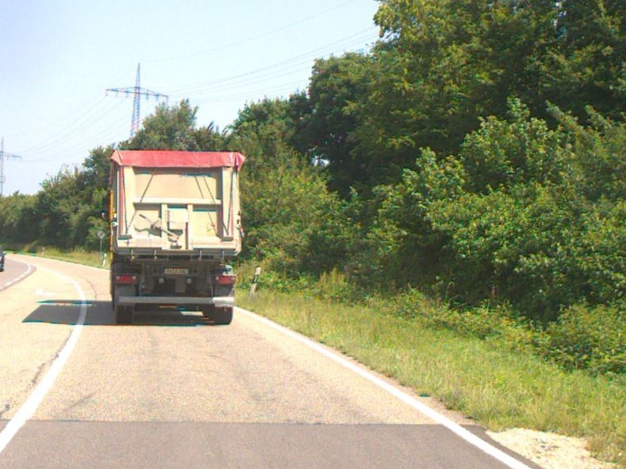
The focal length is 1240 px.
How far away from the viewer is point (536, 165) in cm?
3303

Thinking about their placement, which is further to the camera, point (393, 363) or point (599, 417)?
point (393, 363)

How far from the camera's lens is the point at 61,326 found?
23.7m

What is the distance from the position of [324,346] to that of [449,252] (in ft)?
41.7

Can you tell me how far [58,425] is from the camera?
10.6 m

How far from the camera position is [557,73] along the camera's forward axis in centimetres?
3703

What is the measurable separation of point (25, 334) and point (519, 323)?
8.86m

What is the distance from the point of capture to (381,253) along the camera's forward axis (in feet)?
129

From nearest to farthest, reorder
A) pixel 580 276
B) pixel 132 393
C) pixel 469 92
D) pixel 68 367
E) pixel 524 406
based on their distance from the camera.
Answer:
pixel 524 406 → pixel 132 393 → pixel 68 367 → pixel 580 276 → pixel 469 92

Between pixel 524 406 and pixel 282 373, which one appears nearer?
pixel 524 406

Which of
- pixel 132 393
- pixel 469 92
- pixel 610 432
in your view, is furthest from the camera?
pixel 469 92

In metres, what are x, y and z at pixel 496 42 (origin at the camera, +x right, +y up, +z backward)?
(5.94, 5.95, -41.33)

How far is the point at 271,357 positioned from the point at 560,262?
8.42m

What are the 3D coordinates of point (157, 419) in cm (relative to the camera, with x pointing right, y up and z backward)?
(-139, -159, -1109)

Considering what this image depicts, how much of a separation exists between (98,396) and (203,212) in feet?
38.6

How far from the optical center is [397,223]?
117ft

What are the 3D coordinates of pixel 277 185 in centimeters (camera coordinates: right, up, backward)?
(-184, 240, -6458)

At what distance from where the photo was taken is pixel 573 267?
23688 millimetres

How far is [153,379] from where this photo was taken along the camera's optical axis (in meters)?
14.5

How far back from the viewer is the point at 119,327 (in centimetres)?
2373

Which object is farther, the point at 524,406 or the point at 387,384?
the point at 387,384

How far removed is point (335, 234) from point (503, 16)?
34.7 feet

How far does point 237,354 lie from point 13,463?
9.55 m
